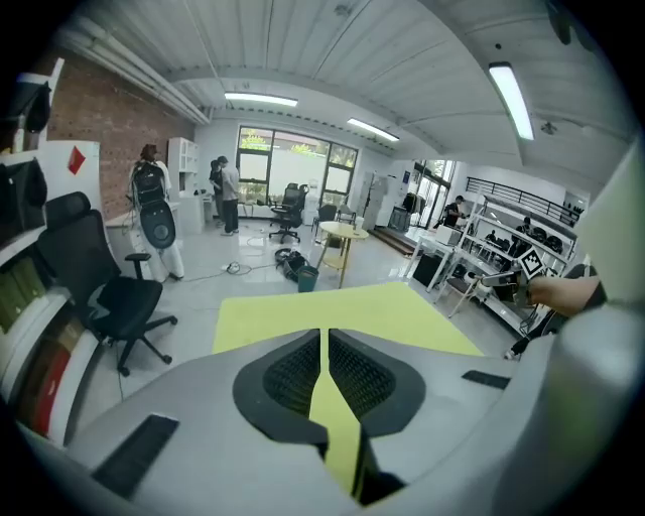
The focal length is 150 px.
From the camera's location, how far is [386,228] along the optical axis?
6.75 meters

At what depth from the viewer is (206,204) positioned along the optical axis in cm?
381.3

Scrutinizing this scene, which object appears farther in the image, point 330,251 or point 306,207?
point 306,207

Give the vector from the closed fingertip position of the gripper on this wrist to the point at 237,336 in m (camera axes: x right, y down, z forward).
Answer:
(-0.276, 0.186, 0.295)

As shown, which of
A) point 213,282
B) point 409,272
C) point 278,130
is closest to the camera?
point 213,282

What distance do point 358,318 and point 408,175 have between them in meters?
8.28

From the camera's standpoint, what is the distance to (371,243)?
5.00 meters

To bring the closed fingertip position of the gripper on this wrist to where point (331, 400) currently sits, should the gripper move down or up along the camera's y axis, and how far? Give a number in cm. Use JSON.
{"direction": "down", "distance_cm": 28.9}

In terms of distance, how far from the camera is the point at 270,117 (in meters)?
3.81

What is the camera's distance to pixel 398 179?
640.6 cm

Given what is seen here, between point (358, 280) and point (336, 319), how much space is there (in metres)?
2.28

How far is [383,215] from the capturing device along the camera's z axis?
21.176 ft

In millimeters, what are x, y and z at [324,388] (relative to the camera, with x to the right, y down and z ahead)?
(-3, 326, 318)

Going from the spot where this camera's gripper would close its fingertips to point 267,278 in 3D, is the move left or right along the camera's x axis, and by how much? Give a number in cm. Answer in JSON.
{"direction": "left", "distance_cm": 90.4}

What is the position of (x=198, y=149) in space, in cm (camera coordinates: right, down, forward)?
(-383.2, -326.5, 329.5)

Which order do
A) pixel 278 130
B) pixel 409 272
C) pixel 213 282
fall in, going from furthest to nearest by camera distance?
1. pixel 278 130
2. pixel 409 272
3. pixel 213 282

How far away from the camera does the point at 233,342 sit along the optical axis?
38.3 centimetres

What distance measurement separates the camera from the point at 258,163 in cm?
473.3

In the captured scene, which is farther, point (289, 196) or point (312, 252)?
point (289, 196)

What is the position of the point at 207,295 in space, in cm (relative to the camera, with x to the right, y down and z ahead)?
(-153.9, 49.7, 170.1)

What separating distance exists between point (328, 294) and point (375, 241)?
16.403 feet

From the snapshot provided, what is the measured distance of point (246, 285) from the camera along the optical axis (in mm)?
2065

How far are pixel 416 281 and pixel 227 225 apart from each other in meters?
4.62

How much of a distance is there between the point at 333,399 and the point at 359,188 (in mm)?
6743

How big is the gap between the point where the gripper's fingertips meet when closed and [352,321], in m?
0.48

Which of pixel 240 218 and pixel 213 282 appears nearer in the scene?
pixel 213 282

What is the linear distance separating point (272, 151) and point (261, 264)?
444.4 centimetres
